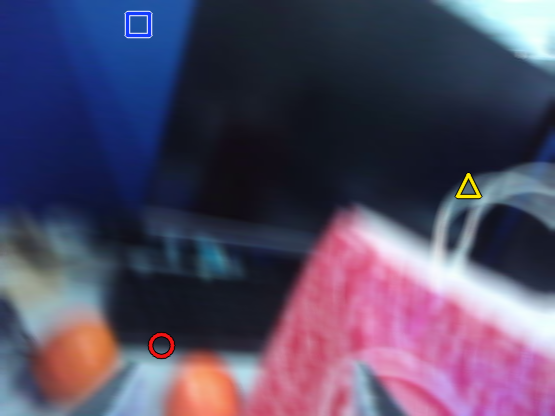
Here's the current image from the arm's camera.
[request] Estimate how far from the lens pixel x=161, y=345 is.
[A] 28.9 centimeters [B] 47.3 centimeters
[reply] [B]
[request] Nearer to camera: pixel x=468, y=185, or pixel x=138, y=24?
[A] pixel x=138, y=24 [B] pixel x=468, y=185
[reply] [A]
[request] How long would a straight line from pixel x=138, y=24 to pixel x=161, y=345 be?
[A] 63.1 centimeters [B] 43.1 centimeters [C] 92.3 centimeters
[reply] [B]
